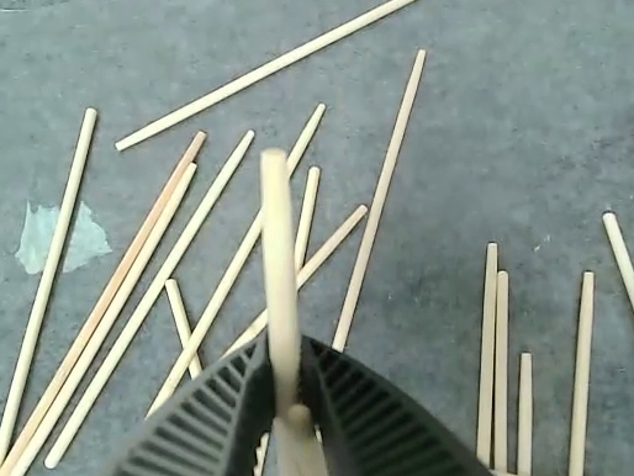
depth of the point at (x=119, y=89)
I need it in millimeters. Roughly is fine. Leave out the unit. 312
how far is the single chopstick located at (x=278, y=236) from the point at (x=183, y=4) in real life
I need it in millimeters. Roughly is fine. Leave out the unit. 258
From where the camera sits, does the single chopstick located at (x=278, y=236) lie nearer than the point at (x=502, y=347)? yes
Check: the point at (x=539, y=31) nearer than 130 mm to camera? no
